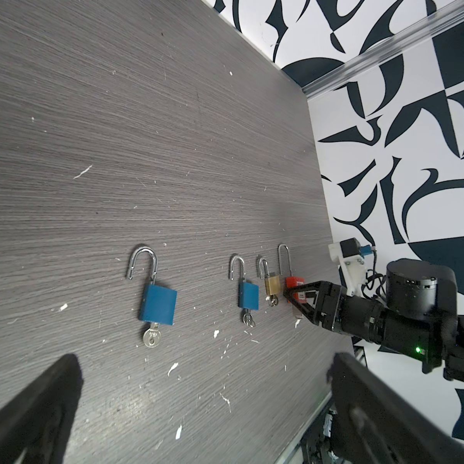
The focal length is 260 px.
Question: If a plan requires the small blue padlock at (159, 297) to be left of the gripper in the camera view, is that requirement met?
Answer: Yes.

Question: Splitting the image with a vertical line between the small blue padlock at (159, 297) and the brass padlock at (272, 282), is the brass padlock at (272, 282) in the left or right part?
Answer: Right.

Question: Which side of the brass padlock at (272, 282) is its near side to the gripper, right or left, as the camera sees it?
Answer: Left.

